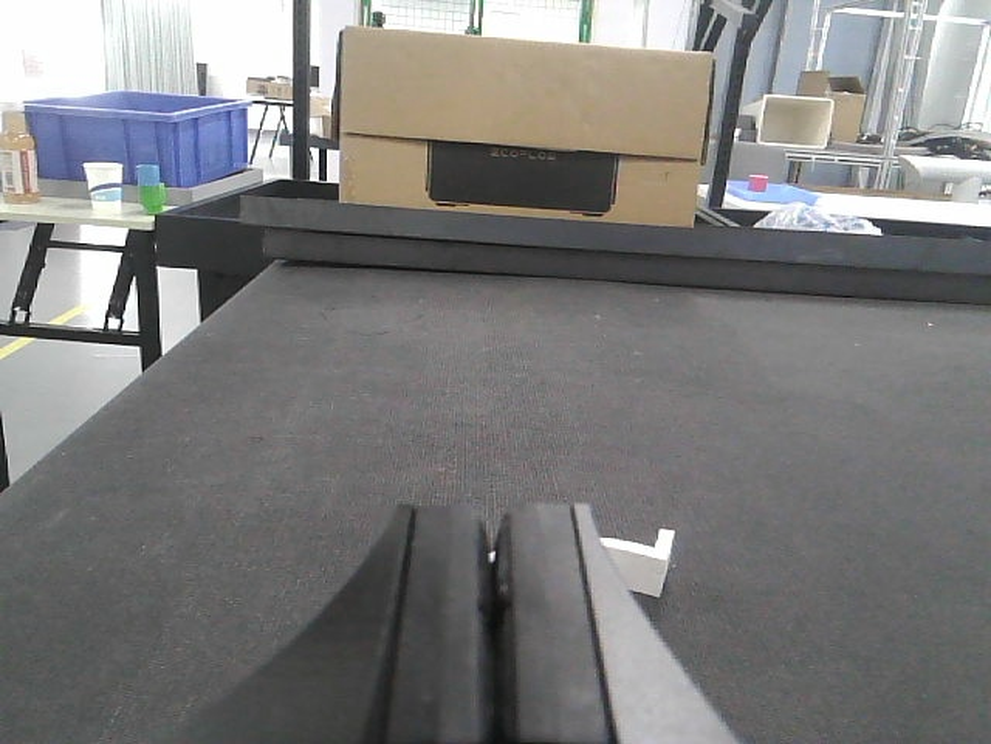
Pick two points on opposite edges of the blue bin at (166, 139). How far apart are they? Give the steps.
True size ≈ 45.7 cm
Edges: (30, 132), (247, 144)
Apparent size = √((247 - 30)² + (144 - 132)²) = 217 px
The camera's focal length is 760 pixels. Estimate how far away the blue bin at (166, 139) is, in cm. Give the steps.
Depth = focal length × true size / apparent size = 760 × 45.7 / 217 = 160.1 cm
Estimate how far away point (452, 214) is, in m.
0.954
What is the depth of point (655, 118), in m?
0.954
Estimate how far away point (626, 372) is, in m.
0.679
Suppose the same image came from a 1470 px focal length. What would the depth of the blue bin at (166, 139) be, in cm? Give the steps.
Depth = focal length × true size / apparent size = 1470 × 45.7 / 217 = 309.6 cm
